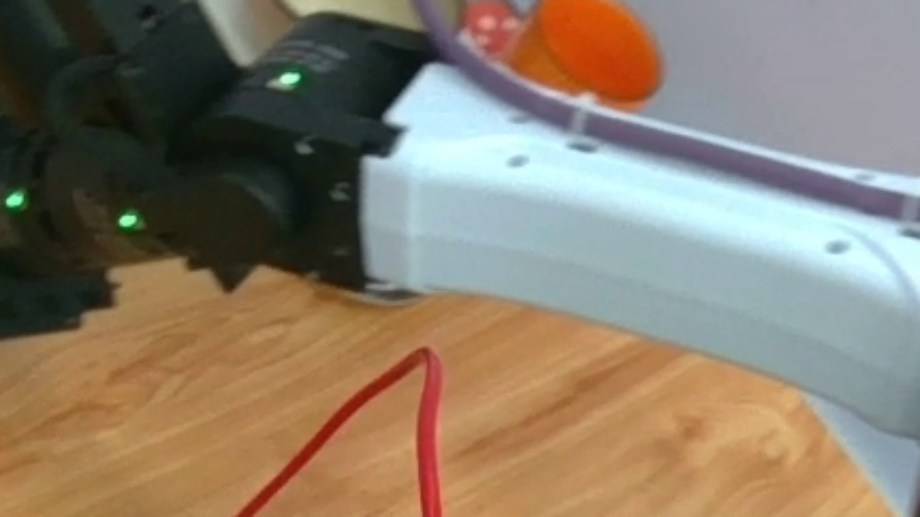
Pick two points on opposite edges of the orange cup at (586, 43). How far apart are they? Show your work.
Real size ≈ 8.9 cm
Edges: (526, 19), (662, 74)
Apparent size = √((662 − 526)² + (74 − 19)²) = 147 px
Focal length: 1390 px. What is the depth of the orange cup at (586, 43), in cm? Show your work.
Depth = focal length × real size / apparent size = 1390 × 8.9 / 147 = 84.2 cm
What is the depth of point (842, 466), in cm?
85.5
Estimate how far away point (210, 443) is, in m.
0.663
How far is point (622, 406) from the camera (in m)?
0.796
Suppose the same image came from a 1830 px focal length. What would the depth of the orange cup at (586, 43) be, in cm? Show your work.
Depth = focal length × real size / apparent size = 1830 × 8.9 / 147 = 110.8 cm
